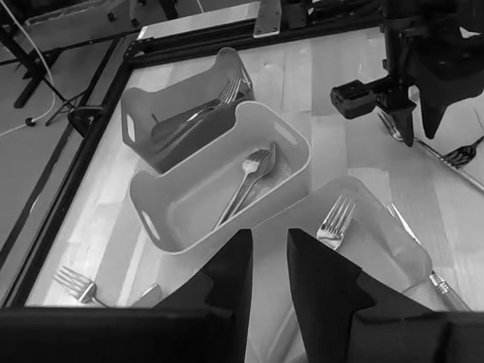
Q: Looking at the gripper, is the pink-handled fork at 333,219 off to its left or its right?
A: Right
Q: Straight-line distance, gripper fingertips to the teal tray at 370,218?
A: 0.268 metres
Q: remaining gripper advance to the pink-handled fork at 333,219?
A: 0.232 metres
